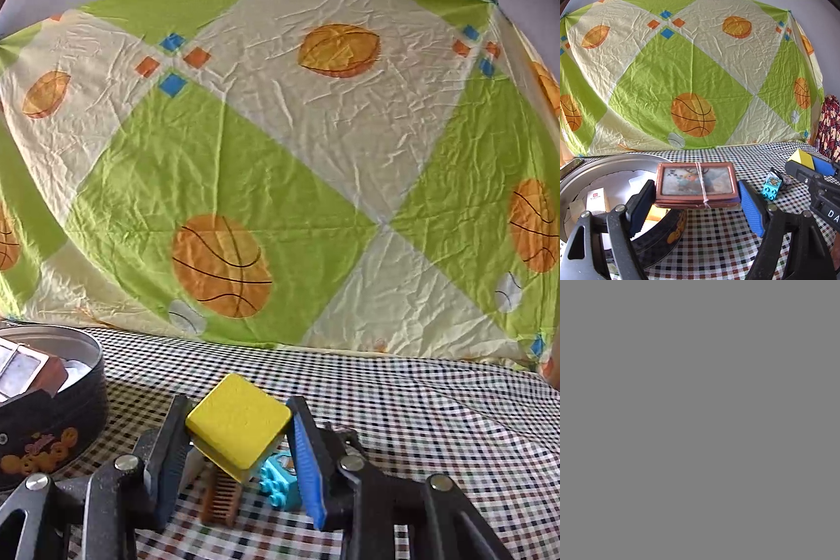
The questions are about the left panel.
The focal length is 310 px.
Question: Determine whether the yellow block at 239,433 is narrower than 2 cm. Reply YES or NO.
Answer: NO

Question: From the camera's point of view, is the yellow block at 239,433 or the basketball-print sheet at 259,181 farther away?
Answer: the basketball-print sheet

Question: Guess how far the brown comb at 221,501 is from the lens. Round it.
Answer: ~19 cm

